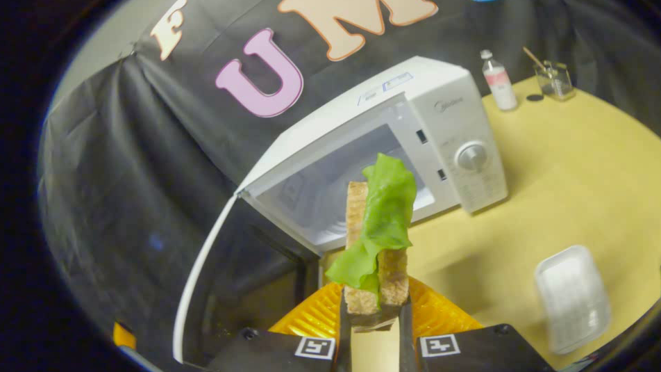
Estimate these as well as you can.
Report the depth value at the small bottle at pixel (498, 81).
Answer:
34.7cm
Distance of point (245, 138) from the lens?
Answer:
74.0cm
From the camera's point of view, how much farther is point (362, 66) than the white microwave oven at pixel (441, 117)?
Answer:
30.2cm
I need to know which of point (353, 280) and point (226, 199) is farther from the camera.
Answer:
Point (226, 199)
What's the distance from my viewpoint to point (537, 223)?
Answer:
22.0cm
What depth does the camera see point (497, 195) at?
Answer:
27.5cm
Compute the depth of point (273, 248) in camera coordinates.
Answer:
36.5cm
